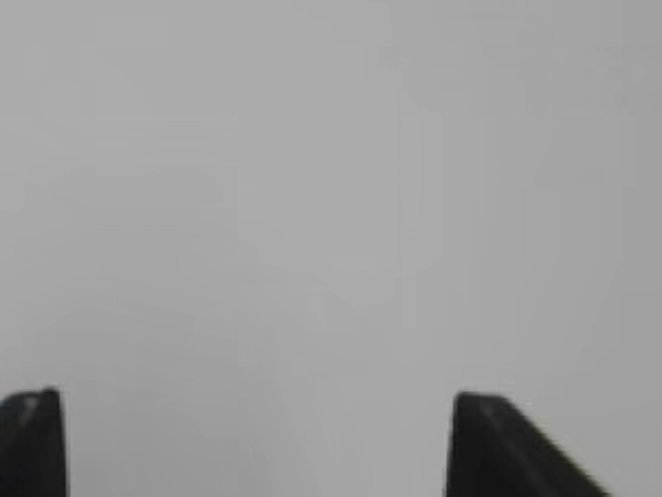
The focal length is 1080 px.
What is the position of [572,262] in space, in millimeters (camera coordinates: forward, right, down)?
(432, 93, 5)

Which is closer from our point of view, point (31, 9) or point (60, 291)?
point (60, 291)

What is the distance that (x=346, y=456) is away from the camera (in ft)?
1.23

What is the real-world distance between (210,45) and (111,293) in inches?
5.79

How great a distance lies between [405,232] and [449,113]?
0.236 ft

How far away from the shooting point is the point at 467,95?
1.600 ft

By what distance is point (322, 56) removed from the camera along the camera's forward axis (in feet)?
1.64

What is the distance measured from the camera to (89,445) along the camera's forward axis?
14.59 inches

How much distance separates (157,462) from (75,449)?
0.03 metres

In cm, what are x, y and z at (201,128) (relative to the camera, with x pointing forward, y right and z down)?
(46.6, -5.6, -5.2)

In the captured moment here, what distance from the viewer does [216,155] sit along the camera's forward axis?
0.46 metres

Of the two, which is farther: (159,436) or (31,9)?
(31,9)

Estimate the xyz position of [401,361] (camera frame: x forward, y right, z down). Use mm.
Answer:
(399, 25, 41)

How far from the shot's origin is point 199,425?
0.38 m

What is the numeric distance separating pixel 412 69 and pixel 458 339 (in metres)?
0.15

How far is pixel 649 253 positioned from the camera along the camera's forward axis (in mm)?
436

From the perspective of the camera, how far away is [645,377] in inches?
15.80

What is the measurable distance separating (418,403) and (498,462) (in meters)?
0.29

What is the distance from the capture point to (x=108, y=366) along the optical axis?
39.0cm

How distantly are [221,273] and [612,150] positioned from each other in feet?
0.58
